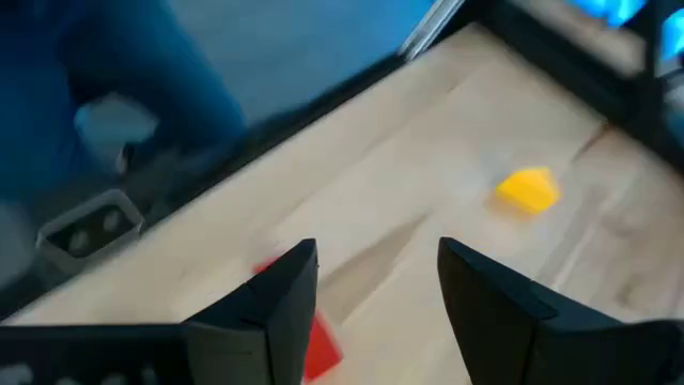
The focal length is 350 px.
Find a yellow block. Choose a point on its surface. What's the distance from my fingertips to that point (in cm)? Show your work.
Where the fingertips would meet: pixel (382, 253), depth ≈ 10.9 cm
Yellow block: pixel (528, 188), depth ≈ 28.1 cm
Forward = object depth − fingertip depth = 28.1 − 10.9 = 17.2 cm
Right of the fingertips ≈ 13.6 cm
Down from the fingertips ≈ -2.3 cm
Total distance = √(forward² + right² + down²) = √(17.2² + 13.6² + (-2.3)²) = 22.0 cm
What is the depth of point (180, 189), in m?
0.248
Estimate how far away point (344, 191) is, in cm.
27.7
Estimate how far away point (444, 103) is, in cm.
34.7
